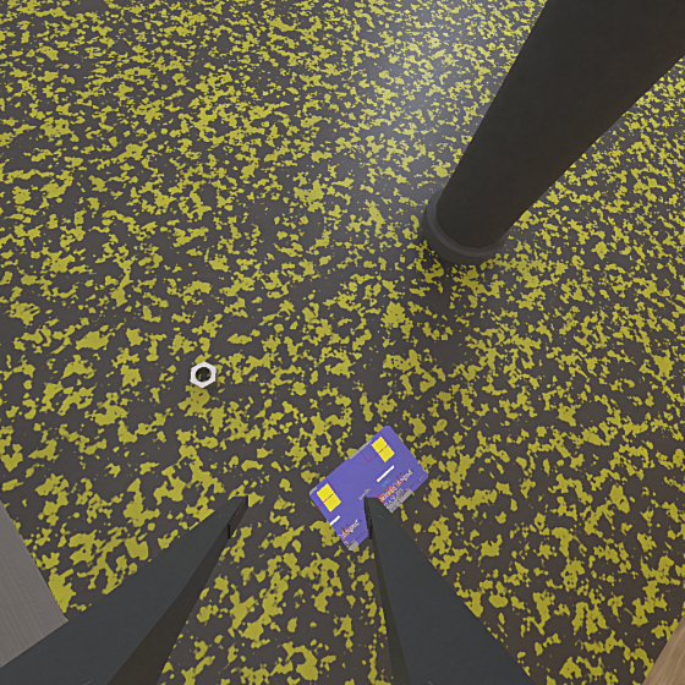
**Question:** If I drew a straight line from the card at column 367, row 476 to the nut at column 199, row 370, how long would it be?
**Answer:** 164 mm.

**Question:** Quick sanity check: pixel column 543, row 310 more than 600 mm out from the camera? (yes/no)
**Answer:** No.

**Question:** How far does the camera sit from the card at column 367, row 476?
**Answer:** 276 mm.

**Question:** Is the separation between pixel column 587, row 460 and the camera under 500 mm? (yes/no)
**Answer:** Yes.

**Question:** What distance is the nut at column 199, row 370 from the camera at?
**Answer:** 281 mm.

**Question:** Next: pixel column 555, row 346 or pixel column 592, row 521, which is closer to the camera?
**Answer:** Pixel column 592, row 521.

